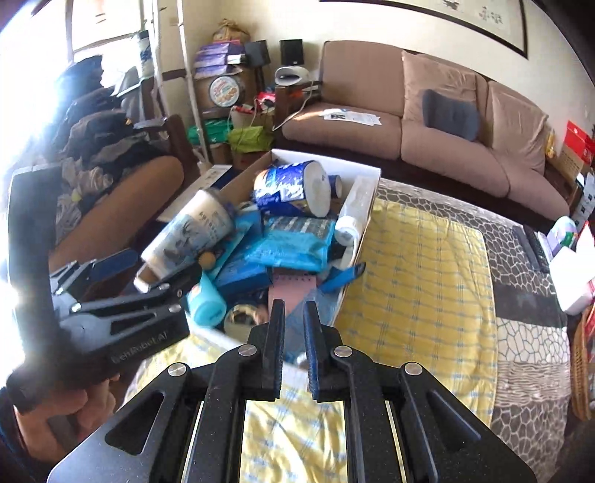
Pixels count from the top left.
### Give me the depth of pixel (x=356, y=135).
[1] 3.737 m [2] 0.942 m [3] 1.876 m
2

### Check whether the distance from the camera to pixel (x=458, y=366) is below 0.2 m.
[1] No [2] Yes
1

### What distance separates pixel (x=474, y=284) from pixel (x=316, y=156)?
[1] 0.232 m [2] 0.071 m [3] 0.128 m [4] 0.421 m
4

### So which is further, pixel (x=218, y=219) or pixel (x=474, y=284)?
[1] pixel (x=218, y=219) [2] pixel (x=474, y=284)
2

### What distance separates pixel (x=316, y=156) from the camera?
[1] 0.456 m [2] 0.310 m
1

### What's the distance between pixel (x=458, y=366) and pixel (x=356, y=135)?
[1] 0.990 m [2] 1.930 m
1

